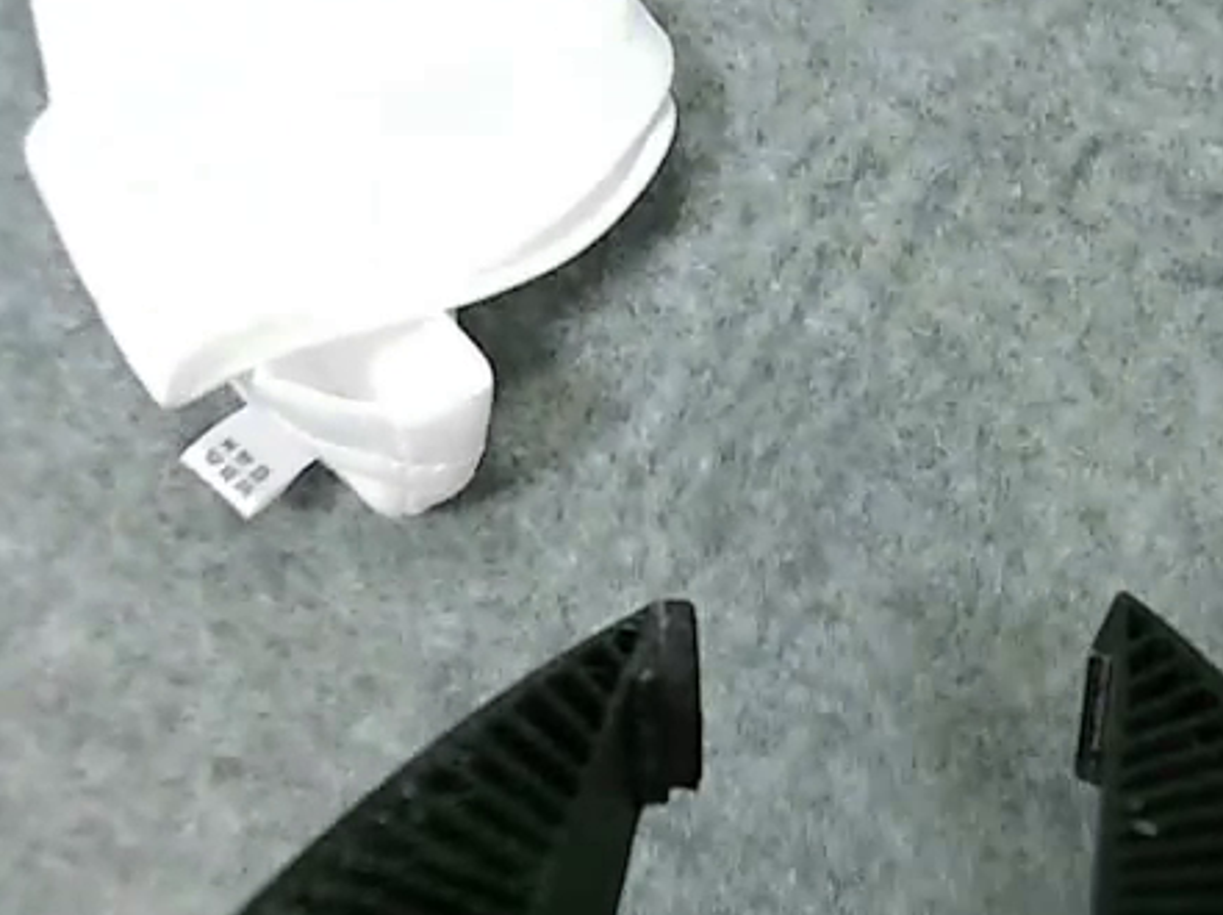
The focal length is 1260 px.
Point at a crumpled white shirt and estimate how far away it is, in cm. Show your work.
Pixel: (311, 59)
Endpoints: (26, 149), (669, 149)
Apparent span = 669 - 26 = 643 px
Physical span ~ 9.0 cm
Depth = focal length * physical span / apparent span = 1260 * 9.0 / 643 = 17.6 cm
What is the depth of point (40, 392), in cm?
19.8
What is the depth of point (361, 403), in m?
0.170
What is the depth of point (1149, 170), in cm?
20.6
